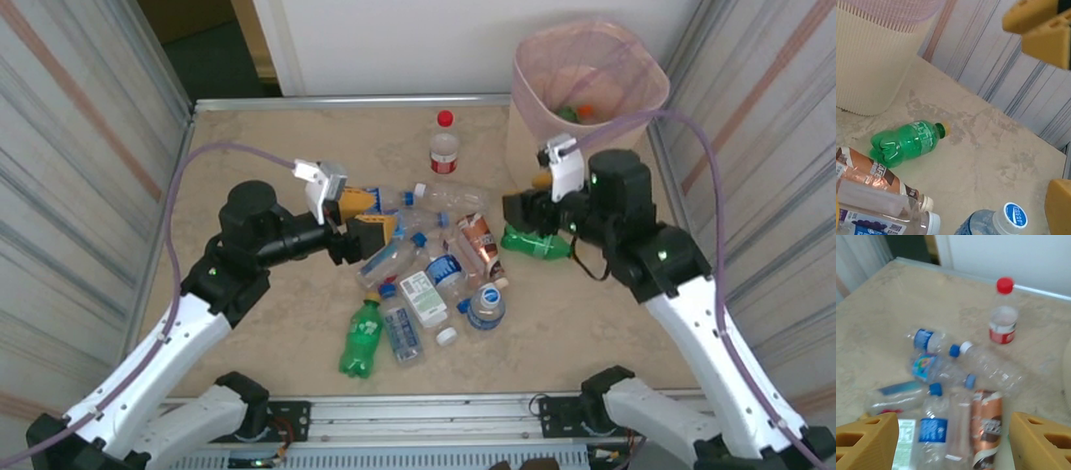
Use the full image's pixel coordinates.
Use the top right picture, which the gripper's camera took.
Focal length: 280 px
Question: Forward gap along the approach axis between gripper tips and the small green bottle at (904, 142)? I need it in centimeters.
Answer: The fingertips would come level with the small green bottle at (904, 142) after a forward move of 30.9 centimeters.

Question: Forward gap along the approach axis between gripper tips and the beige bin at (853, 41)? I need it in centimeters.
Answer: The fingertips would come level with the beige bin at (853, 41) after a forward move of 36.7 centimeters.

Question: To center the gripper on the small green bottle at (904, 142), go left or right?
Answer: Relative to my fingers, the small green bottle at (904, 142) is on my left.

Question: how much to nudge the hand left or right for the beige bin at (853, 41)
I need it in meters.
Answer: Centering the tool tip on the beige bin at (853, 41) calls for a sideways translation of 0.136 meters left.

